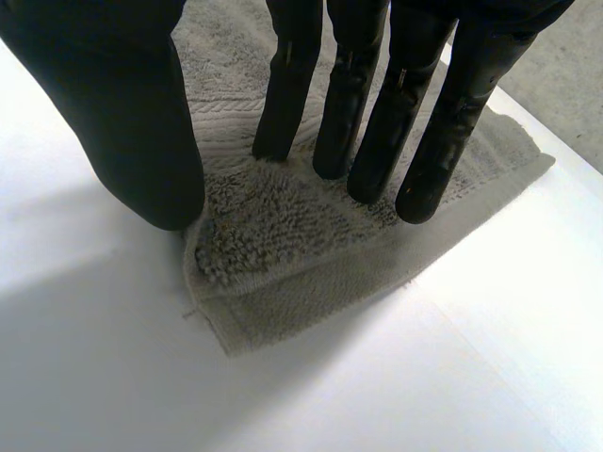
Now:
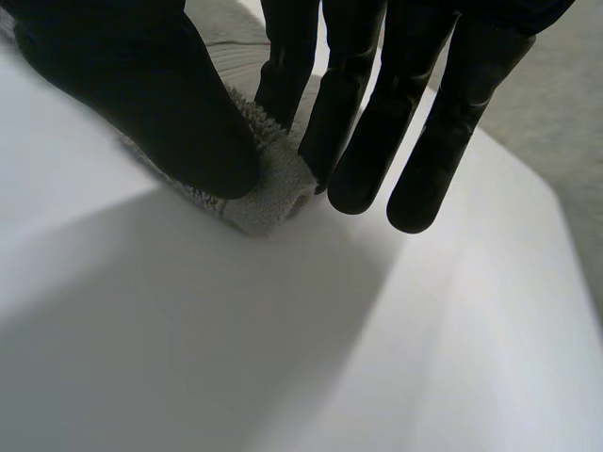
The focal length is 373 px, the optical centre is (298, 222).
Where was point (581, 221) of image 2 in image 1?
out of view
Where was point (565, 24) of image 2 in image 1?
out of view
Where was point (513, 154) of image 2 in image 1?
out of view
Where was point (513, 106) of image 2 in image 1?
out of view
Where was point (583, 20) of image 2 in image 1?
out of view
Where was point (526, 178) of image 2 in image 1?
out of view
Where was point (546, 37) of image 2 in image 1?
out of view
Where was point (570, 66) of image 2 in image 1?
out of view
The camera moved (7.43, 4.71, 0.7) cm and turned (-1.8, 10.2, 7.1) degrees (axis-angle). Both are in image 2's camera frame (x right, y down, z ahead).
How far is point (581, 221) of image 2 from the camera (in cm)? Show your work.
Same point in image 1: out of view, so can't triangulate
Estimated depth ~ 57.3 cm
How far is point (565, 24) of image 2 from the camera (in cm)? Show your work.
Same point in image 1: out of view, so can't triangulate
Estimated depth ~ 49.2 cm
